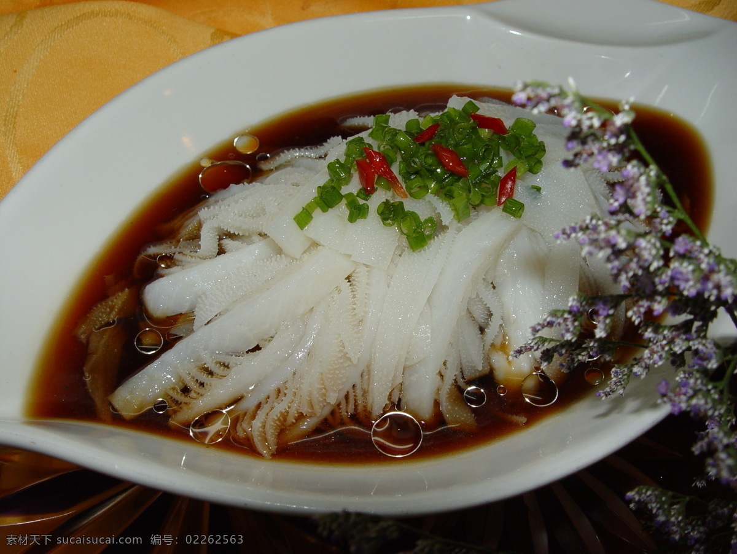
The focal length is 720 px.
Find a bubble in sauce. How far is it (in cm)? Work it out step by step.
Pixel: (224, 174)
Edges: (199, 180), (250, 168)
Size in pixels = √((250 − 199)² + (180 − 168)²) = 52 px
Real size ≈ 1.8 cm
Depth = focal length × real size ÷ size in pixels = 720 × 1.8 ÷ 52 = 24.9 cm
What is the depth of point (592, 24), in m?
0.262
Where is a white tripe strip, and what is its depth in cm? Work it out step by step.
Pixel: (239, 325)
Edges: (115, 405), (347, 259)
Size in pixels = √((347 − 115)² + (405 − 259)²) = 274 px
Real size ≈ 7.8 cm
Depth = focal length × real size ÷ size in pixels = 720 × 7.8 ÷ 274 = 20.5 cm
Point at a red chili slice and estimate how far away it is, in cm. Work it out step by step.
Pixel: (384, 171)
Edges: (365, 146), (406, 198)
Size in pixels = √((406 − 365)² + (198 − 146)²) = 66 px
Real size ≈ 1.9 cm
Depth = focal length × real size ÷ size in pixels = 720 × 1.9 ÷ 66 = 20.7 cm
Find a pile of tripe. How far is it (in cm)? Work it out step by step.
Pixel: (372, 274)
Edges: (110, 399), (600, 174)
Size in pixels = √((600 − 110)² + (399 − 174)²) = 539 px
Real size ≈ 15.4 cm
Depth = focal length × real size ÷ size in pixels = 720 × 15.4 ÷ 539 = 20.6 cm
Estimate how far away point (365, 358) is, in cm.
20.4
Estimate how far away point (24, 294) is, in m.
0.214
